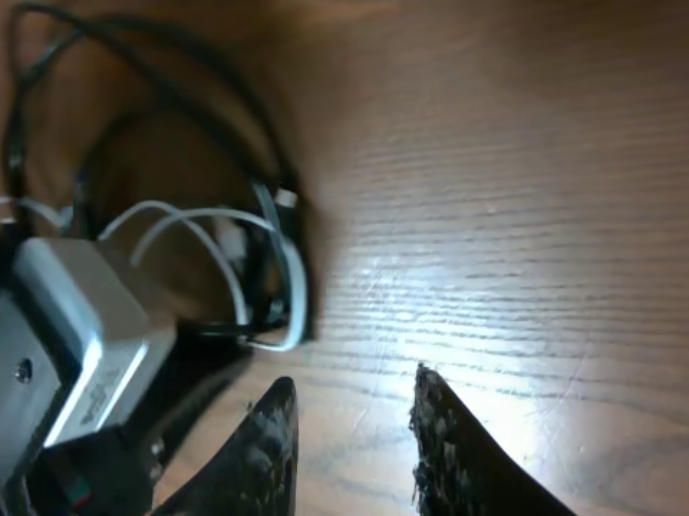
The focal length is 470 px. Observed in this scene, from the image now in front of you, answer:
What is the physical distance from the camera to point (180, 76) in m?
0.212

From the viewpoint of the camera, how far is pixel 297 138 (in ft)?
0.665

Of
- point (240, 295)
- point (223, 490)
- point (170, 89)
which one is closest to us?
point (223, 490)

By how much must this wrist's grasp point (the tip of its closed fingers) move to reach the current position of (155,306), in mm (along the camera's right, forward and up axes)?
(-55, 41, 20)

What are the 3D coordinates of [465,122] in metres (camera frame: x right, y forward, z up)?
(0.047, 0.179, 0.052)

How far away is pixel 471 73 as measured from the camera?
0.173 m

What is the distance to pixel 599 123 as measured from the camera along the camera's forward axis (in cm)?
16.4

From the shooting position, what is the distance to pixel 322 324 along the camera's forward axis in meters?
0.229

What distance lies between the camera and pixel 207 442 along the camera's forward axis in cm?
28.3

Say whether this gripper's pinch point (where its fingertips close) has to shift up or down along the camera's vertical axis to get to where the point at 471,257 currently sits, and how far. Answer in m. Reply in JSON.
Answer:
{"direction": "up", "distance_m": 0.035}

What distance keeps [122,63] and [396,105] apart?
5.29 inches

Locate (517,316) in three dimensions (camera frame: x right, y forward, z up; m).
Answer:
(0.073, 0.196, -0.025)

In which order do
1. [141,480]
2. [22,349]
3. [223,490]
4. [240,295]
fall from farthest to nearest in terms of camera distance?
[240,295] → [141,480] → [22,349] → [223,490]

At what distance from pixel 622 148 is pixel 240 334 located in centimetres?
18.2

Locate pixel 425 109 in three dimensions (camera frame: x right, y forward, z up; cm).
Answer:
(3.2, 18.2, 5.8)

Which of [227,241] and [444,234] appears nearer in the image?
[444,234]

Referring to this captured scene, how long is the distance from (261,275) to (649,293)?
166mm

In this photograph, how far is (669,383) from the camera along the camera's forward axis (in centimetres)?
18.5

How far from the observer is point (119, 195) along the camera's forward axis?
0.245 meters

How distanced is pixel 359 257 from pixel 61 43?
0.181 m

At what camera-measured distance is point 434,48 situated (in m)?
0.174

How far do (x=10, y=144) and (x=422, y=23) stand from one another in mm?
233

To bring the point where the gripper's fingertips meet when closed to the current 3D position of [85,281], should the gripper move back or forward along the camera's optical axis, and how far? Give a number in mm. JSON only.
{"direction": "forward", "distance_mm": 28}

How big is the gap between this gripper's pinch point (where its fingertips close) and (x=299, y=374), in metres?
0.153

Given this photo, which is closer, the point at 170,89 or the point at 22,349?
the point at 22,349

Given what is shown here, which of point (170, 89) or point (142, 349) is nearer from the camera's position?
point (142, 349)

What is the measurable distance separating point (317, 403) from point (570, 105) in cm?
18.1
